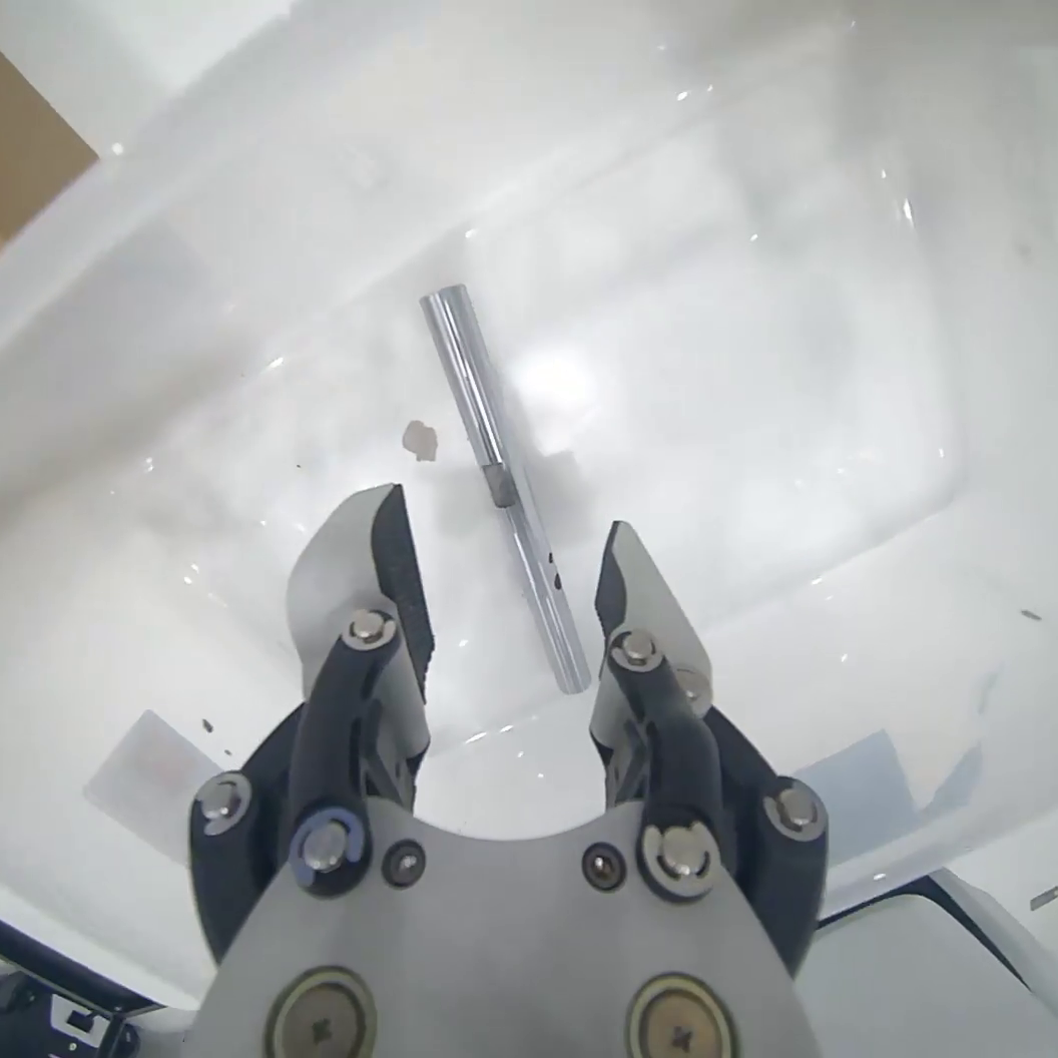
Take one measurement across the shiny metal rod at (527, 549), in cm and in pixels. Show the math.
Actual size ≈ 15.7 cm
Endpoints: (441, 290), (575, 692)
Size in the image = sqrt((575 - 441)^2 + (692 - 290)^2) = 424 px
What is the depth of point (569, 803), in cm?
22.3
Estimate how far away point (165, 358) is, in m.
0.140
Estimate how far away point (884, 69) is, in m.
0.121
